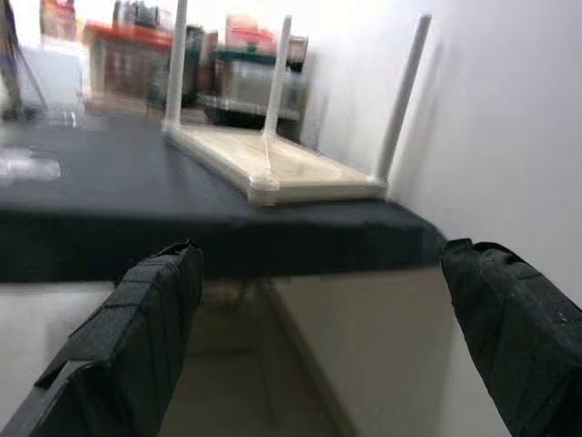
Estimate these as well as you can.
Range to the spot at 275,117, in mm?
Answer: 1196 mm
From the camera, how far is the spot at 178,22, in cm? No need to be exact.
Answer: 91 cm
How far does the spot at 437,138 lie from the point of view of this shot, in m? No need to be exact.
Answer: 0.77 m
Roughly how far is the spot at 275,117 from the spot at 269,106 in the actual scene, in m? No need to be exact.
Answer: 0.04 m
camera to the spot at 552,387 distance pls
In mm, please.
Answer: 62 mm
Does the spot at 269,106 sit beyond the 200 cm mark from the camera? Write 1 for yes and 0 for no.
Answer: 0
